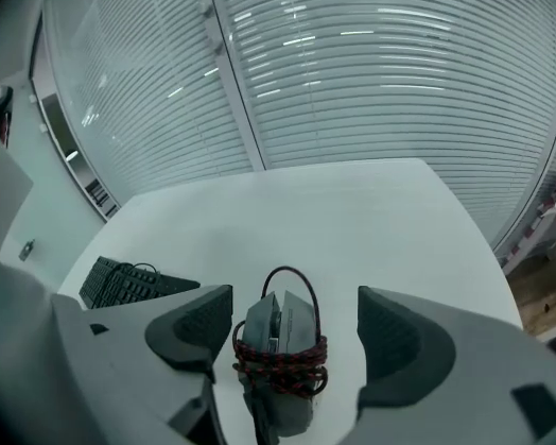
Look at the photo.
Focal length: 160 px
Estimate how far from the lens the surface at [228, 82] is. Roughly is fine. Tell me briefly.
Close to 0.31 m.
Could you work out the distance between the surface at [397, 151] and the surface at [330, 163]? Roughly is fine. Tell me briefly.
roughly 0.17 m
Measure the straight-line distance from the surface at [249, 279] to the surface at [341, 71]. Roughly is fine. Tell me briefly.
~0.44 m
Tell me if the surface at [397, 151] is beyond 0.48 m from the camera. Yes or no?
no
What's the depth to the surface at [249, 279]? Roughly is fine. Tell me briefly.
The surface at [249, 279] sits about 0.21 m away.
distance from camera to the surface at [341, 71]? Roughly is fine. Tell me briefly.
Roughly 0.24 m.
